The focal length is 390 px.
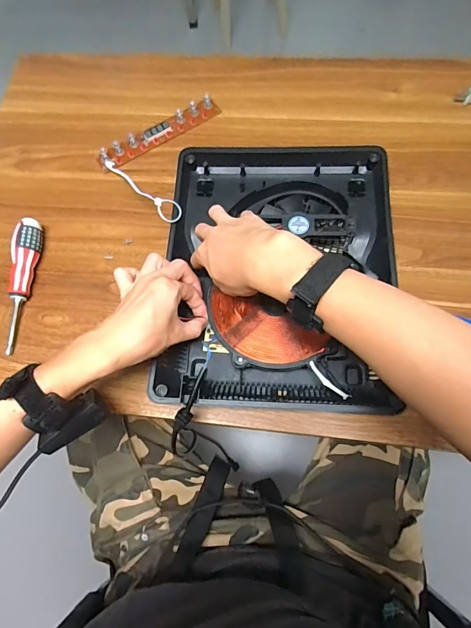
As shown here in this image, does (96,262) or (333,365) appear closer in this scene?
(333,365)

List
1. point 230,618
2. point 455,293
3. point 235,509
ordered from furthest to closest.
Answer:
point 235,509, point 455,293, point 230,618

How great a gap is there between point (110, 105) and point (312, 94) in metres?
0.34

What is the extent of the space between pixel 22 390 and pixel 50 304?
22.6 cm

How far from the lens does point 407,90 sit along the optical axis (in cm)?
61.8

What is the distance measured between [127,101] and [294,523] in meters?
0.72

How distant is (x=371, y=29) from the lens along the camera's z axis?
1814 millimetres

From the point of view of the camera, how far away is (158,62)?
68.7cm

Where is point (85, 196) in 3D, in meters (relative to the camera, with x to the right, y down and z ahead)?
(-0.226, -0.177, 0.581)

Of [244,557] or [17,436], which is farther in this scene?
[244,557]

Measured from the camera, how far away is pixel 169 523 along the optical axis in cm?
56.6

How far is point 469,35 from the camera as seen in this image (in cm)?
178.7

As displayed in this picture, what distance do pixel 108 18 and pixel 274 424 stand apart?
211.5cm

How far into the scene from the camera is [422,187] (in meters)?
0.55

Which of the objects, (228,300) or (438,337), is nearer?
(438,337)

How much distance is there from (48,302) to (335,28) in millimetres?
1999

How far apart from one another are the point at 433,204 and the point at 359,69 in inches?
10.87

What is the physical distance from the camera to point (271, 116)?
0.62 m

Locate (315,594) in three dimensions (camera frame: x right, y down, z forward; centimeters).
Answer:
(9.6, 33.6, 46.5)

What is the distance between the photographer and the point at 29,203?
580 millimetres

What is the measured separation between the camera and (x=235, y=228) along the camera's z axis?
390 mm

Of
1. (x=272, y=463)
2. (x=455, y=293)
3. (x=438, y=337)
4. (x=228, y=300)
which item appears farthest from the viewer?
(x=272, y=463)

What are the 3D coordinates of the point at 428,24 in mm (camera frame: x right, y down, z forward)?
(891, -1336, 1788)
